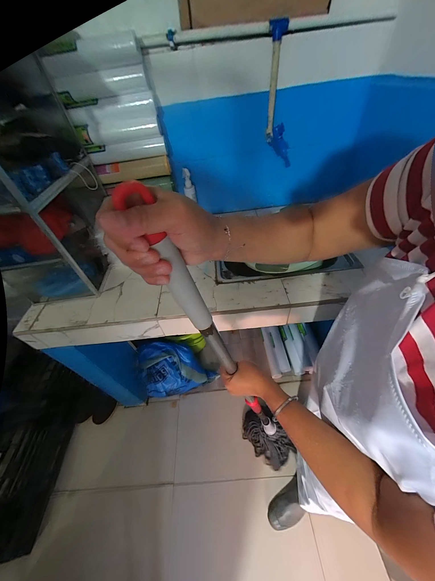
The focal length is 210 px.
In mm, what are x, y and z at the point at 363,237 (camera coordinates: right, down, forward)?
(187, -68, 266)

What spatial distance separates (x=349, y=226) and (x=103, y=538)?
1.43 metres

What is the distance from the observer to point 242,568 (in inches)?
34.07

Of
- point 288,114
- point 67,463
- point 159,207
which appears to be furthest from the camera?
point 67,463

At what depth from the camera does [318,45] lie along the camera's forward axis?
65.0 cm

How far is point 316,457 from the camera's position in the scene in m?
0.31

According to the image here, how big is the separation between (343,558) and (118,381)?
46.71 inches

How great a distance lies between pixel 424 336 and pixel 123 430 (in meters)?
1.41

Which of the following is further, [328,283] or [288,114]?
[288,114]

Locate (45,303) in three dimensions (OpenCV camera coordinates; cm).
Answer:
(-58.8, 4.3, 71.2)

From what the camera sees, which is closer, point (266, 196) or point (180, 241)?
point (180, 241)

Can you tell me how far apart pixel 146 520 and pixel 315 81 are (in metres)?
1.86

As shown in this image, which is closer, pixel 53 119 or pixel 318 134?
pixel 53 119

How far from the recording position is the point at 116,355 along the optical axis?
1001mm

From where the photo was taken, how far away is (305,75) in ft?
2.29

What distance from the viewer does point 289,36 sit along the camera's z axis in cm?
62.0

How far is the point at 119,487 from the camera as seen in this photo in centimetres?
100.2

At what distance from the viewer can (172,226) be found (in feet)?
0.53

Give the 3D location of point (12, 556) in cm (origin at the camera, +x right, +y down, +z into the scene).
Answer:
(-81.7, 105.8, 82.9)

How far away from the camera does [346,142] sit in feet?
2.81

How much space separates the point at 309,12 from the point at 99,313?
3.547ft

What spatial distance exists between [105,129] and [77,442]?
4.896ft

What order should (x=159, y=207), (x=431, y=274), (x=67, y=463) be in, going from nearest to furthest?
(x=159, y=207) < (x=431, y=274) < (x=67, y=463)
